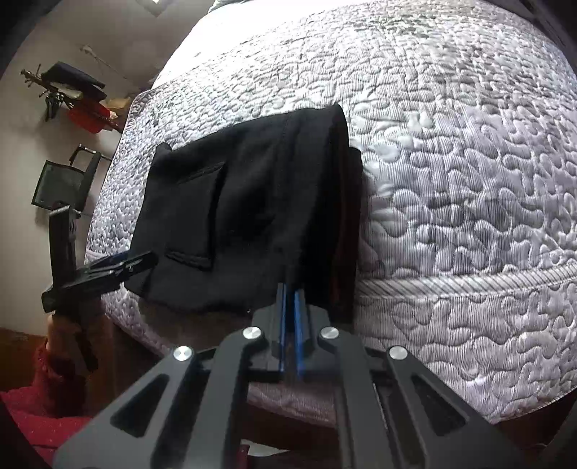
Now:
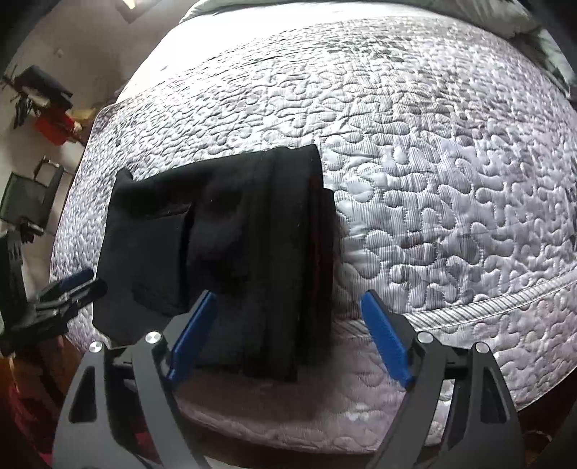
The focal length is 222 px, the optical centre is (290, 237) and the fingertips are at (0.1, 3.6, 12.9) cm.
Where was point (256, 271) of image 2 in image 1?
[279, 216]
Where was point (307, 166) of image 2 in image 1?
[331, 121]
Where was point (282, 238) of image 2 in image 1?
[305, 185]
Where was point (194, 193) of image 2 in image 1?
[226, 153]
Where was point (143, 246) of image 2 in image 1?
[176, 207]
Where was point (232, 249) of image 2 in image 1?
[258, 199]
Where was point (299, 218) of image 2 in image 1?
[322, 166]
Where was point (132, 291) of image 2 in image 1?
[165, 249]
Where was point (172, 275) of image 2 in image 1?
[201, 229]
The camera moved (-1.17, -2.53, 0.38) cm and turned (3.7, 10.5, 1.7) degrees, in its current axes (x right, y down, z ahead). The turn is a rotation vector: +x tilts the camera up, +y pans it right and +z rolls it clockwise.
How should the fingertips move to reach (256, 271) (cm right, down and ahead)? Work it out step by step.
In image 1: (279, 216)
Lens distortion: small
With the camera's turn undone = (279, 216) rotated by (-3.7, -10.5, -1.7) degrees = (237, 231)
Shift in y = 231 − 271 = -40 px
Pixels from centre = 231 − 237 = -6 px
Depth = (focal length × move down − pixels from centre × move ahead) ÷ shift = (222 × (-2.53) − (-6) × 0.38) ÷ (-40) = (-561.66 − (-2.28)) ÷ (-40) = -559.38 ÷ (-40) = 14.0 cm
Right of the camera = (x − centre x) × depth ÷ focal length = (256 − 290) × 14.0 ÷ 222 = -2.1 cm
Down from the camera = (y − centre y) × depth ÷ focal length = (271 − 237) × 14.0 ÷ 222 = 2.1 cm
Offset = (right, down, depth) − fingertips = (-2.1, 2.1, 14.0) − (0.1, 3.6, 12.9) = (-2.2, -1.5, 1.1) cm
Would closing now pinch that exact spot? maybe
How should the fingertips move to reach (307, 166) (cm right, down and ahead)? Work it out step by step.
In image 1: (331, 121)
Lens distortion: too large to triangulate
Depth by eye ≈ 14.3 cm
Right of the camera ≈ 1.2 cm
Down from the camera ≈ -4.7 cm
Offset = (right, down, depth) − fingertips = (1.2, -4.7, 14.3) − (0.1, 3.6, 12.9) = (1.1, -8.3, 1.4) cm
Would closing now pinch that exact spot? no
